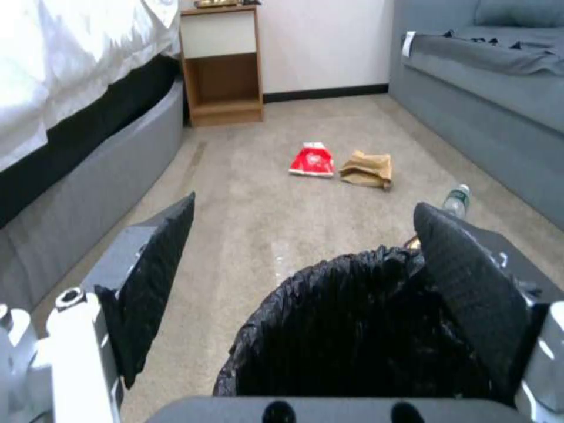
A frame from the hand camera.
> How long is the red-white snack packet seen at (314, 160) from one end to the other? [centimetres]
around 14.0cm
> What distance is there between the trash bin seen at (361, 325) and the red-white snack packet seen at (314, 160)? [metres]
around 0.807m
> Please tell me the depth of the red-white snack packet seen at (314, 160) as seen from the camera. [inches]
around 41.6in
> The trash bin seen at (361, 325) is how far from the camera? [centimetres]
around 28.1cm
